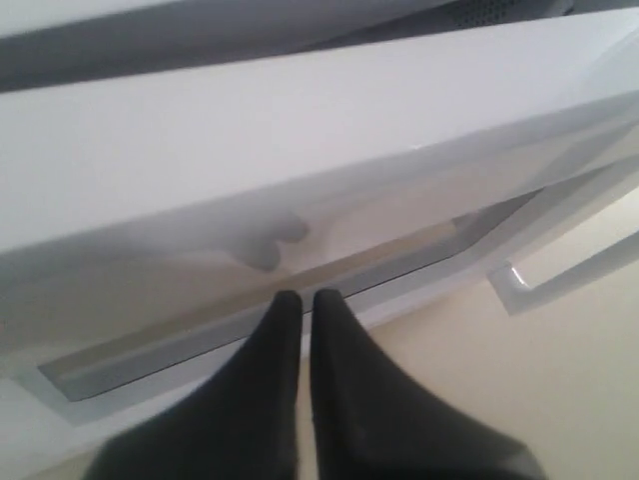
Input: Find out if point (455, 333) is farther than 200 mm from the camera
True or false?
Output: true
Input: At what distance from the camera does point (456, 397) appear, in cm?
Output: 33.3 cm
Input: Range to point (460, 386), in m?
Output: 0.338 m
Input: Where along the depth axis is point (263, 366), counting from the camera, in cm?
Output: 8.2 cm
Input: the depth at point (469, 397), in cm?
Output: 33.6 cm
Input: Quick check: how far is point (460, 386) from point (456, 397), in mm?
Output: 9 mm
